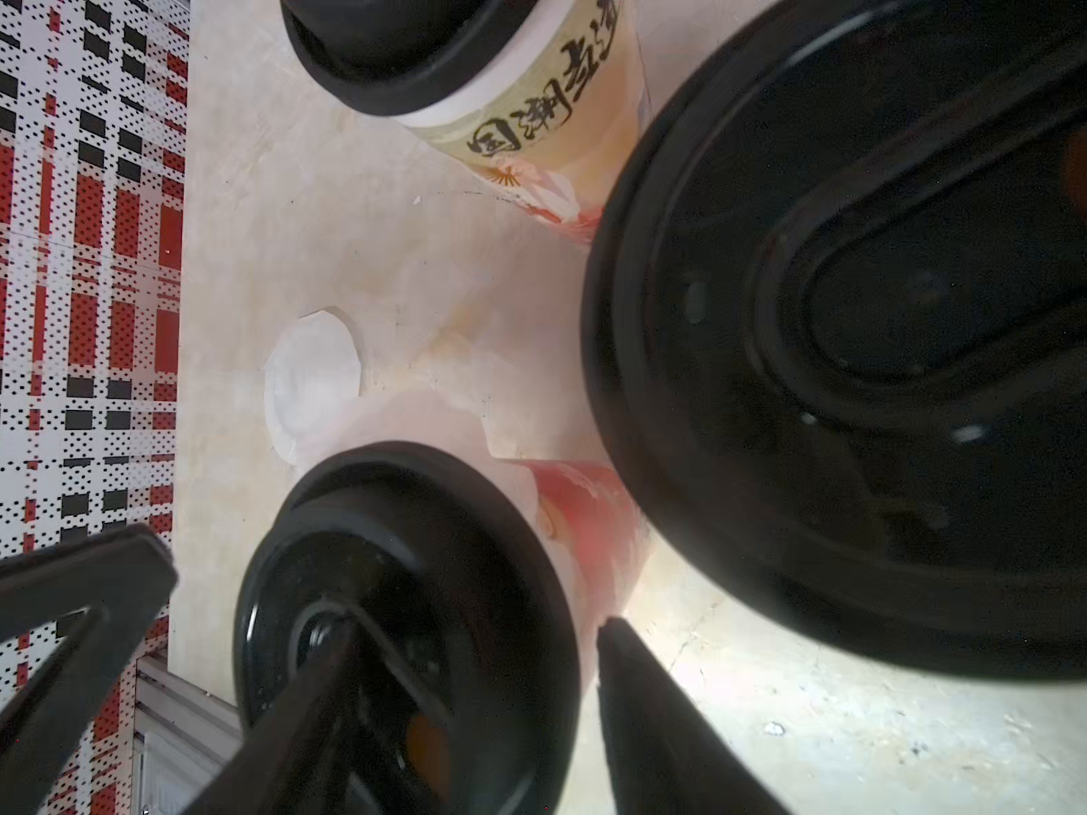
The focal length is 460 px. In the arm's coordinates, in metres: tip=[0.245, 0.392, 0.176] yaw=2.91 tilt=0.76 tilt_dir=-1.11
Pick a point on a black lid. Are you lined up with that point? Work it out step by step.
Black lid: pixel (392, 55)
Going straight down, the gripper lands at: (479, 660)
Gap right in the image: about -0.018 m
Gap up in the image: about 0.126 m
Image right, in the arm's axes = (cos(yaw), sin(yaw)) = (cos(2.91), sin(2.91)) = (-0.973, 0.230)
Image up, in the arm's axes = (-sin(yaw), cos(yaw)) = (-0.230, -0.973)
Move = gap right * image right + gap up * image up = -0.018 * (-0.973, 0.230) + 0.126 * (-0.230, -0.973) = (-0.011, -0.127) m
Goal = tip + move = (0.245, 0.392) + (-0.011, -0.127) = (0.234, 0.265) m
Length of the move = sqrt((-0.011)^2 + (-0.127)^2) = 0.127 m
Lined up (within 0.02 m)? 0.127 >= 0.02, so no
